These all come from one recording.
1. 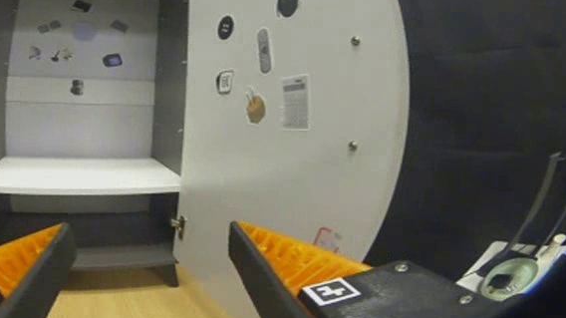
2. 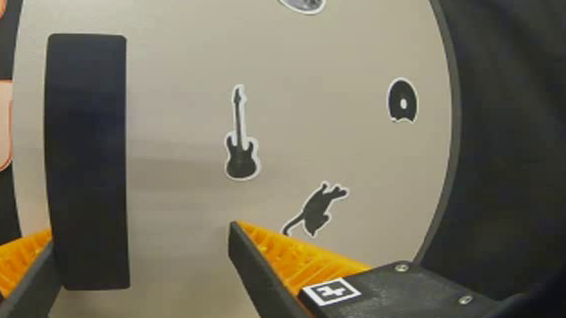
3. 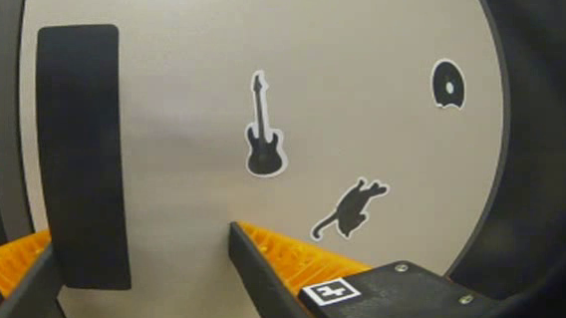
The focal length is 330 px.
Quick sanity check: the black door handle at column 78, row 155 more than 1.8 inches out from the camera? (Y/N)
Y.
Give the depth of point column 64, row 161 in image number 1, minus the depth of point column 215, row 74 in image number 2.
16.6 inches.
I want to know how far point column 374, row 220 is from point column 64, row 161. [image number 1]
About 25.5 inches.
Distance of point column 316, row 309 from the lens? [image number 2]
About 3.2 inches.
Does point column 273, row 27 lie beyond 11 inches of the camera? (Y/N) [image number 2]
N.
